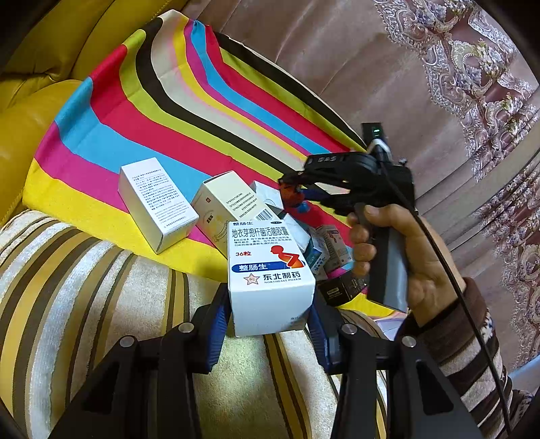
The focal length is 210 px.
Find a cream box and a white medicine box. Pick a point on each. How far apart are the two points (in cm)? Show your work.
Cream box: pixel (226, 203), depth ≈ 18.7 cm
White medicine box: pixel (270, 277), depth ≈ 9.8 cm
Gap in the image plane ≈ 6.2 cm
Depth gap = 18.7 − 9.8 = 8.9 cm
Distance = √(gap in the image plane² + depth gap²) = √(6.2² + 8.9²) = 10.8 cm
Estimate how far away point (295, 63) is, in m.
0.468
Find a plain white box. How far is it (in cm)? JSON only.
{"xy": [157, 204], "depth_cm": 15.7}
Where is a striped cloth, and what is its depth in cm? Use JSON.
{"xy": [142, 111], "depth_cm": 23.6}
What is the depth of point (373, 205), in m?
0.191
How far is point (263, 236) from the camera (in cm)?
12.6
